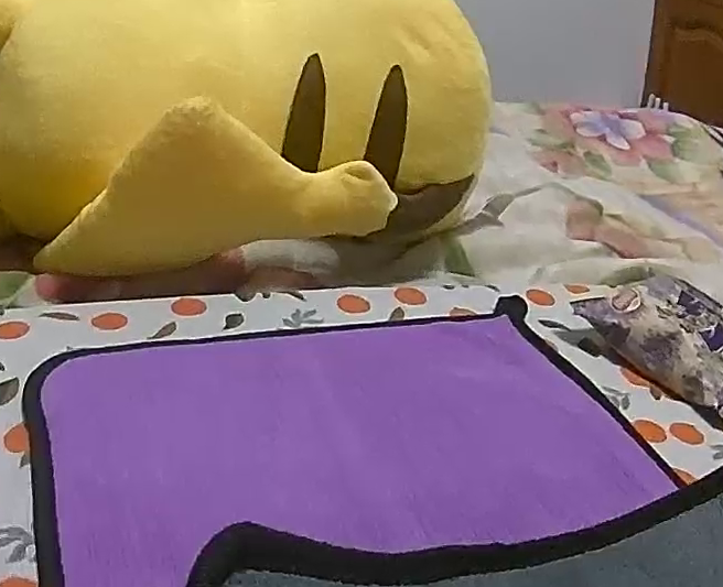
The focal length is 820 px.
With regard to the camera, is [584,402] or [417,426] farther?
[584,402]

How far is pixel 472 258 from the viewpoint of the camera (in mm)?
646

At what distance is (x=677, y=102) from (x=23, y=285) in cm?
170.0

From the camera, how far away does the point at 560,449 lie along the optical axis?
1.248ft

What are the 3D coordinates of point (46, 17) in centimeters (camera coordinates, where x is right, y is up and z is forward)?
(-19.9, 19.0, 49.7)

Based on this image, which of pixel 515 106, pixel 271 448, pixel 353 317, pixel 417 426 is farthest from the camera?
pixel 515 106

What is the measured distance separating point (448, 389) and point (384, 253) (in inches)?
8.98

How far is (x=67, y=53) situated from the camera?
19.22 inches

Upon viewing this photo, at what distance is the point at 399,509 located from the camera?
32.5 cm

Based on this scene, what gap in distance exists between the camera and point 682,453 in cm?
40.0

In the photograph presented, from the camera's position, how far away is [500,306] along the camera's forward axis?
0.52m

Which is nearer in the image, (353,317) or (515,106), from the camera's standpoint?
(353,317)

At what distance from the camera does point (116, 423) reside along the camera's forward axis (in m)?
0.35

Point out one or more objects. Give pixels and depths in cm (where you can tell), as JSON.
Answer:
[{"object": "purple towel", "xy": [338, 438], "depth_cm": 36.6}, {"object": "yellow plush", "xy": [228, 97]}]

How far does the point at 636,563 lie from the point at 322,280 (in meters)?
0.36

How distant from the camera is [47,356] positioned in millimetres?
408

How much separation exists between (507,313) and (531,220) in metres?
0.23

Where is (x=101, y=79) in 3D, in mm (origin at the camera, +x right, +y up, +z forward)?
(-157, 138, 488)
